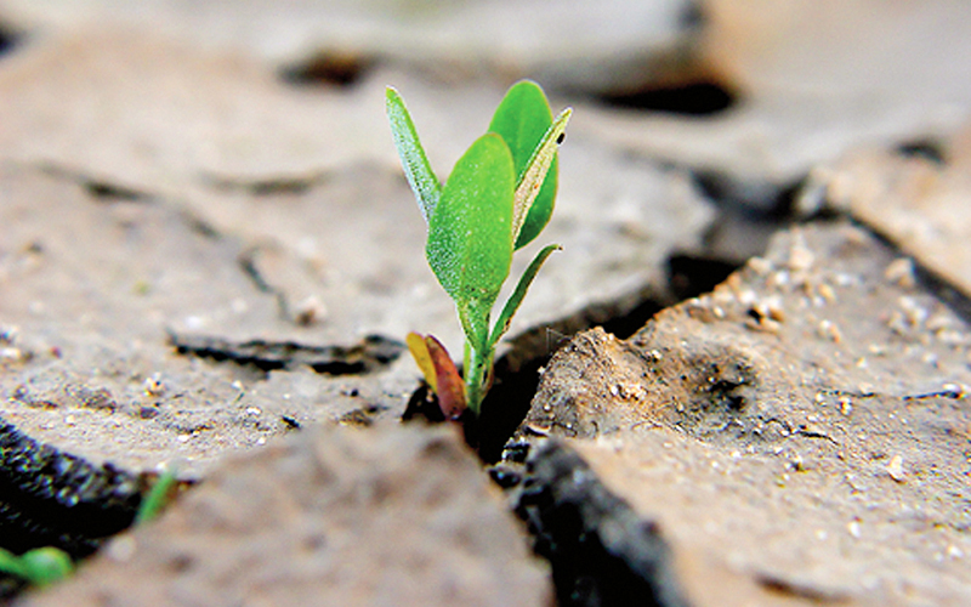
| estimated depth of the plant stem (inches) | 5.3 |
| camera depth of the point at (463,472) (inches) | 4.0 |
| extra camera distance the point at (849,257) compared to the point at (579,486) (inches) | 3.3 |
| distance camera to the green leaf near (473,226) (inches) | 4.7 |
| camera-to-small green sprout in background near (481,228) distance (inches) | 4.7 |
| range to the point at (253,476) (inches) | 3.9 |
| the green leaf near (473,226) / the plant stem near (475,376) distance (inches) | 1.1 |
